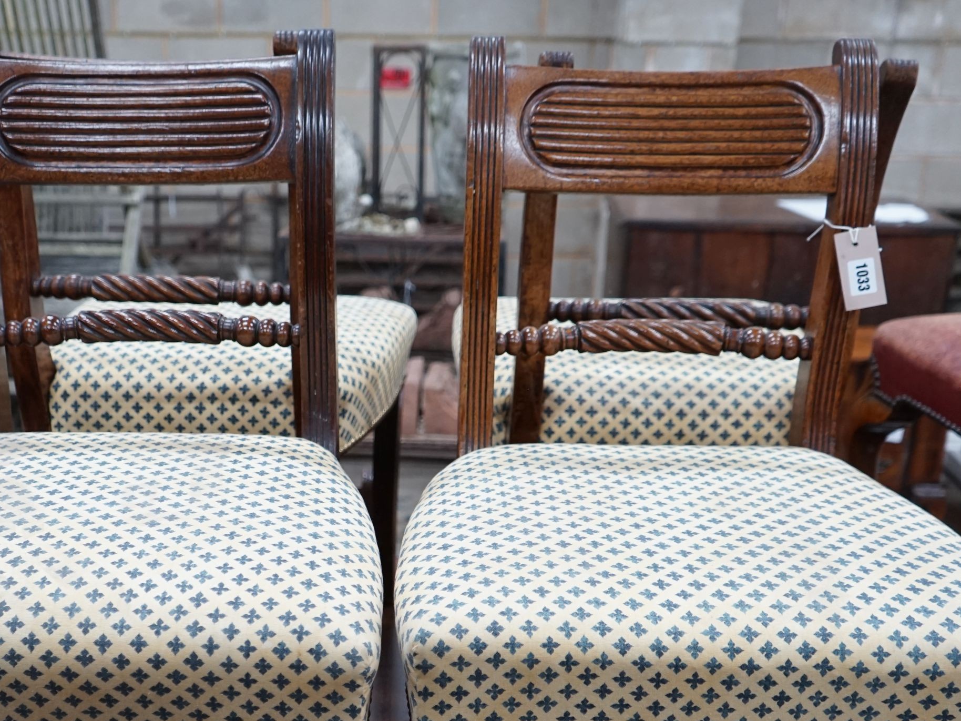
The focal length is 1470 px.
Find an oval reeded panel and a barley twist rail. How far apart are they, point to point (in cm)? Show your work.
Oval reeded panel: at (671, 128), depth ≈ 152.6 cm
Barley twist rail: at (144, 329), depth ≈ 157.5 cm
Gap across the image ≈ 59.1 cm
Depth gap = 157.5 − 152.6 = 4.9 cm
Total distance = √(gap across the image² + depth gap²) = √(59.1² + 4.9²) = 59.3 cm
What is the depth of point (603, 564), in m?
1.247
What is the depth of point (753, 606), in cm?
120.0
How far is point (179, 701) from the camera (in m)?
1.208
